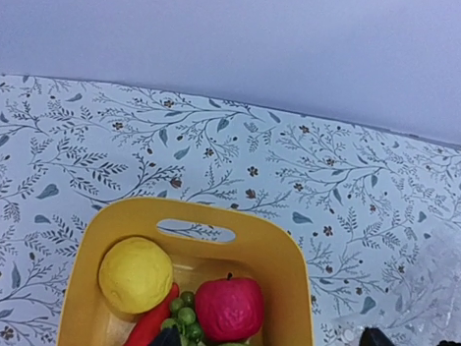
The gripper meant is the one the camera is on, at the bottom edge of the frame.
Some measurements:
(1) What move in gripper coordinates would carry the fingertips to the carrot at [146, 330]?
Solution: left by 12.4cm, then down by 18.3cm, then forward by 13.9cm
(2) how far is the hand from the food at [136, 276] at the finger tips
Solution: 23.5cm
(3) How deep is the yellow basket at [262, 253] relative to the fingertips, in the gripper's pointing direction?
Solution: 21.9cm
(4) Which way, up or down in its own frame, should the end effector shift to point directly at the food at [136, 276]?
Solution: down
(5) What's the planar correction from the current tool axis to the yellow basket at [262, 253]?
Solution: left by 0.8cm, then down by 13.9cm
